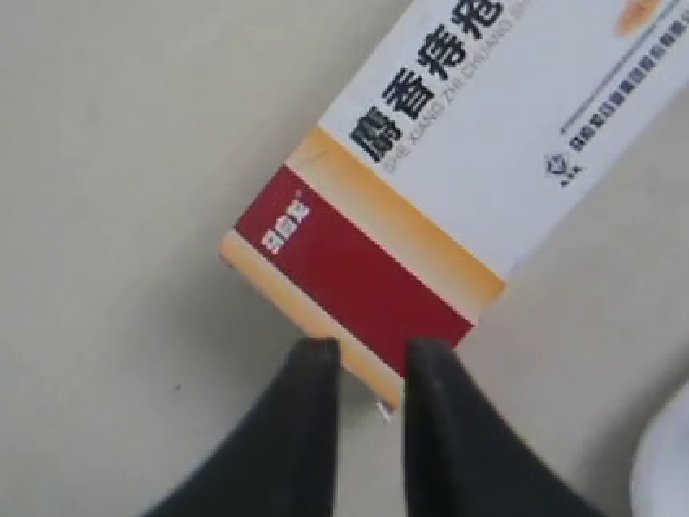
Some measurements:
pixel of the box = (481, 124)
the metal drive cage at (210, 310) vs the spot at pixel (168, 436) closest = Not found.
